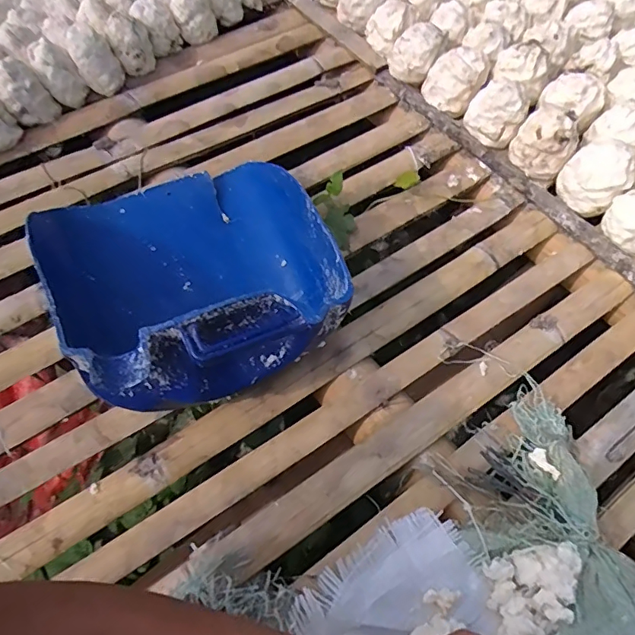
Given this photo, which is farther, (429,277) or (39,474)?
(429,277)

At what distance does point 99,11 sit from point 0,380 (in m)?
0.584

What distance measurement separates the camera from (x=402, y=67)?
77.5 cm

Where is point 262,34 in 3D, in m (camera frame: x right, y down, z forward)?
(-0.098, -0.511, 0.849)

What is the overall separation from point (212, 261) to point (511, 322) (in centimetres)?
39.9

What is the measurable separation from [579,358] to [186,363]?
46.9cm

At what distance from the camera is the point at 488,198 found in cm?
73.3

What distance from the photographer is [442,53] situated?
0.758 m

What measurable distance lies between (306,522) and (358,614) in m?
0.090

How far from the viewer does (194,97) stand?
0.768m

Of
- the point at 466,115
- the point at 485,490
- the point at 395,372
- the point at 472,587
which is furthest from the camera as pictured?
the point at 466,115

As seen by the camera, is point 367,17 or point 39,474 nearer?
point 39,474

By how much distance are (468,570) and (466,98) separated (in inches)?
25.62

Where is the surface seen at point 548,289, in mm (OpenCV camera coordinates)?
(305, -39, 662)

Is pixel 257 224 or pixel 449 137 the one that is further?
pixel 449 137

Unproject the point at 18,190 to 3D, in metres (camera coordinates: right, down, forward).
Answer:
(-0.401, -0.171, 0.639)

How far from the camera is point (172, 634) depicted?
1.019 ft

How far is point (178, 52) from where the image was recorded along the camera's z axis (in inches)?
31.89

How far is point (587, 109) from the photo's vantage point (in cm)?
72.0

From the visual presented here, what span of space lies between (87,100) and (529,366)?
74.1 cm

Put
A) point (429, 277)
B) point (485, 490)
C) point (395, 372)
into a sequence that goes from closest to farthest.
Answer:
point (485, 490) → point (395, 372) → point (429, 277)

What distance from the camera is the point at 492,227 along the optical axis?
69.9 cm

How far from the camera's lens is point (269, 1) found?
900mm
